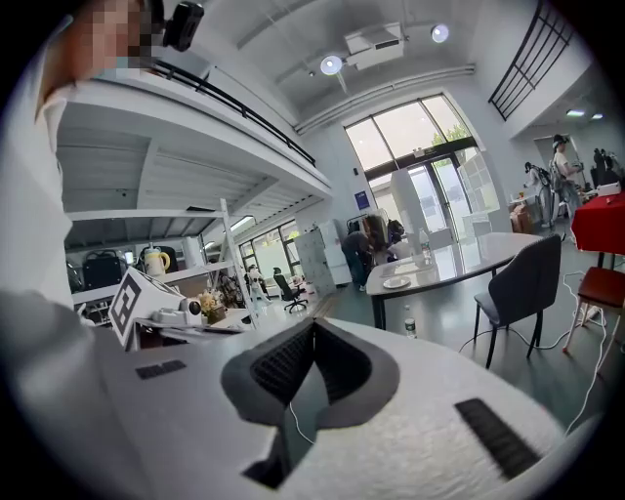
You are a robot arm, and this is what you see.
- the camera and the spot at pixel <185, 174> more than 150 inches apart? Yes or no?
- No
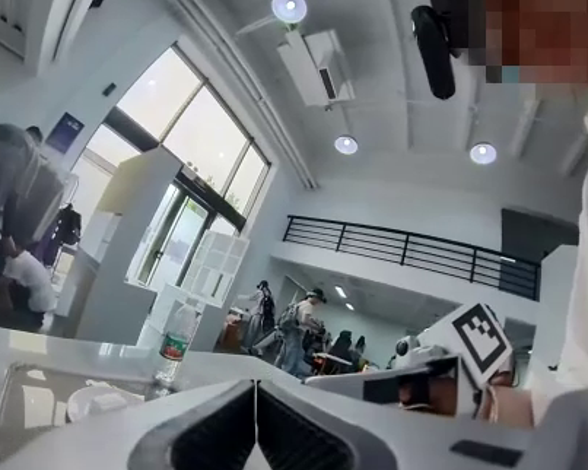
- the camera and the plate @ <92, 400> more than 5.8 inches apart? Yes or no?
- Yes
